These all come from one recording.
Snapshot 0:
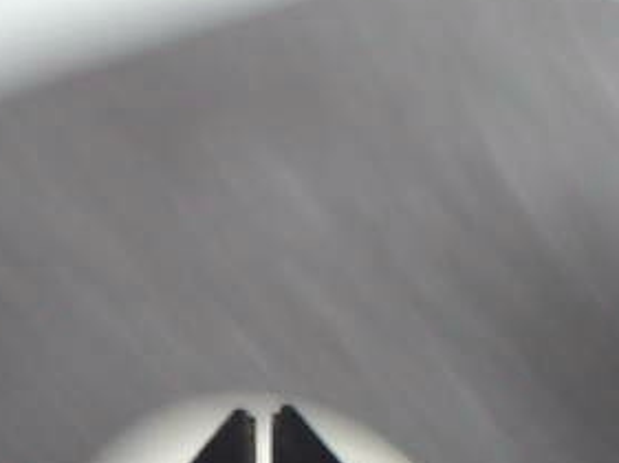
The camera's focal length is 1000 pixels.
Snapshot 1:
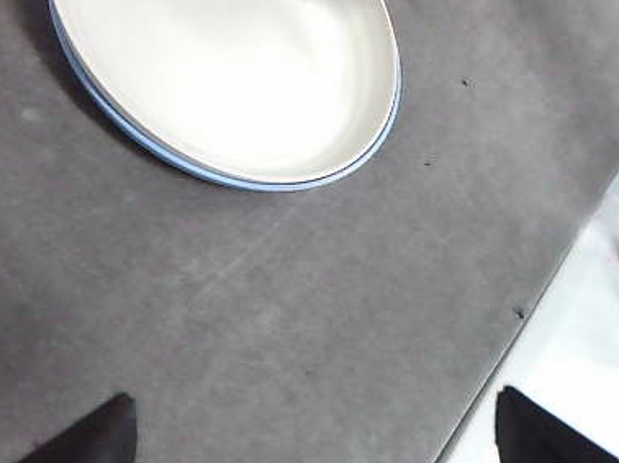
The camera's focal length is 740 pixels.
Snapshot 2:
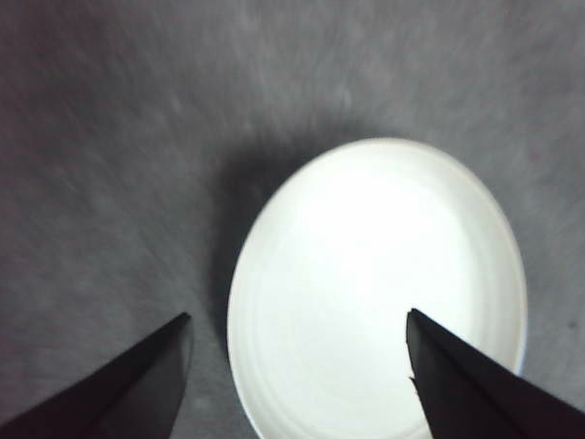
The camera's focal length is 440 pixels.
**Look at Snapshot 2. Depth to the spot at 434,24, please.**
Around 12.8 inches

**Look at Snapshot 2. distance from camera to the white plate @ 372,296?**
Around 11.2 inches

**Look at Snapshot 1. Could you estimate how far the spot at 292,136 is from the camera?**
Around 16.3 inches

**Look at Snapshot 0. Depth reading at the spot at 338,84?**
Around 33.5 inches

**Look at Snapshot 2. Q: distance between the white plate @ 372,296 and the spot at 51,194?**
Around 7.7 inches

